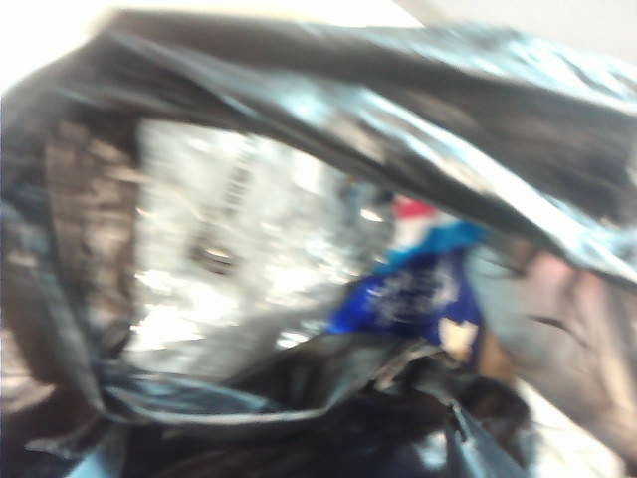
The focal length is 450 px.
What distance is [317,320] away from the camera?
0.170m

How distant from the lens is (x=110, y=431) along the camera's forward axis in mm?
90

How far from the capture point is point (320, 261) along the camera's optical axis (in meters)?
0.166

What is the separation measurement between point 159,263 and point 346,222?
0.224 ft

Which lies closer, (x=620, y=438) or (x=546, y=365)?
(x=620, y=438)

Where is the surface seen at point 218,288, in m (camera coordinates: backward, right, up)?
(-0.153, -0.037, -0.016)

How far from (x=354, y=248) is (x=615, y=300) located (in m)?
0.087

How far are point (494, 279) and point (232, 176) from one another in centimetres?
10.7

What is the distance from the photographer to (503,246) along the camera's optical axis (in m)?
0.177

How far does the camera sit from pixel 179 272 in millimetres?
147

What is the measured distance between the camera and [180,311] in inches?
5.79

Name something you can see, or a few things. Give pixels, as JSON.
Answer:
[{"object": "black garbage bag", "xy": [328, 81]}]

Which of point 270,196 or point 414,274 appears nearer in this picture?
point 270,196

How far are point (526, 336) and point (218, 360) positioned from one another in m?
0.112

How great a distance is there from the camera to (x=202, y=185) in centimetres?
14.8

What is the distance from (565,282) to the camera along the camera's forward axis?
0.513 ft

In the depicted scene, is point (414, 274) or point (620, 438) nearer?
point (620, 438)

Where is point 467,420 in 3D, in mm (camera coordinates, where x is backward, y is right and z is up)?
(-89, 28, -35)
